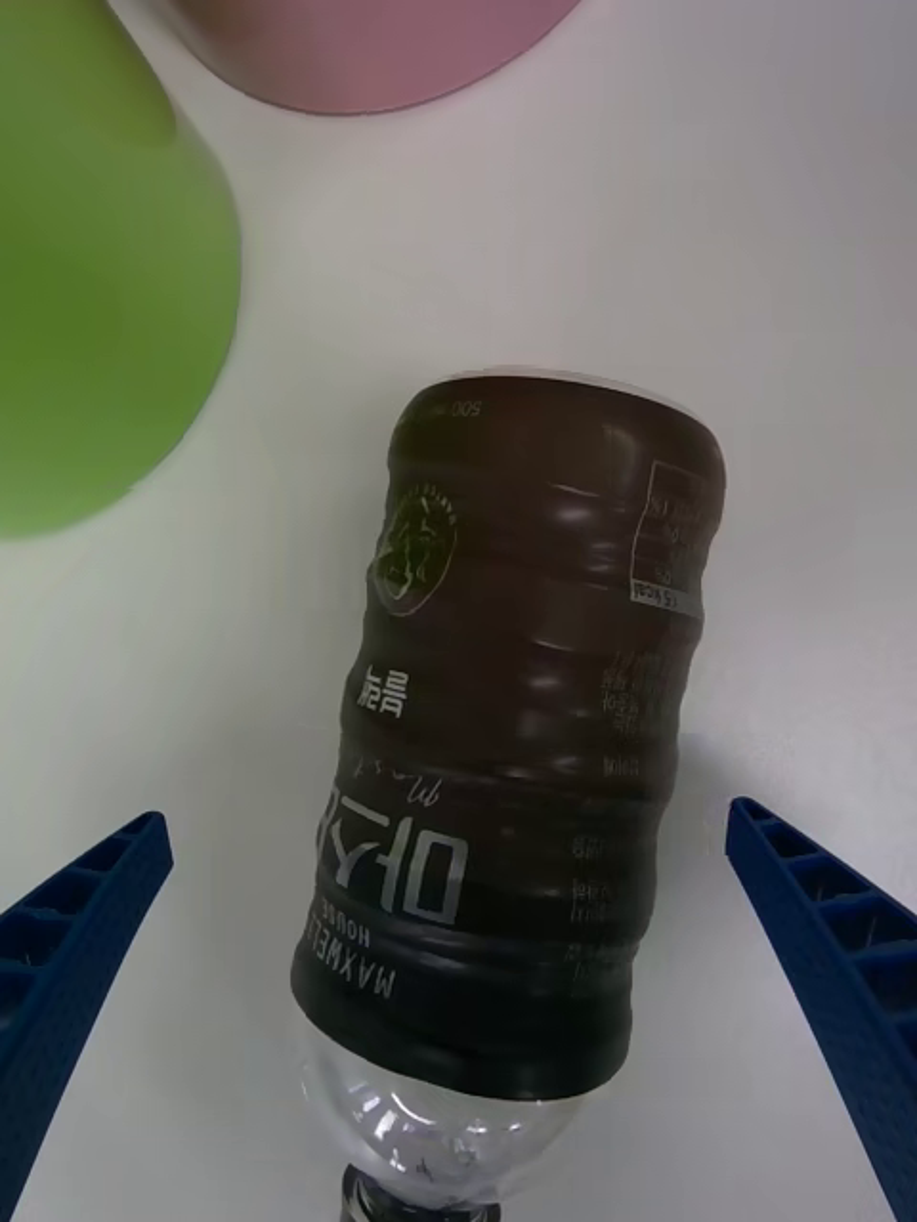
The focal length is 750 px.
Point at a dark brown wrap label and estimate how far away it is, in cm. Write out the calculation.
Location: (518, 781)
Edge pixels: (445, 1085), (574, 386)
Span in the image = √((574 - 445)² + (1085 - 386)²) = 711 px
True span ≈ 11.7 cm
Depth = focal length · true span / span in the image = 750 · 11.7 / 711 = 12.3 cm
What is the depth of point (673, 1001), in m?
0.171
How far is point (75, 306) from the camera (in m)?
0.157
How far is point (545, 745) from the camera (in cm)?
12.4
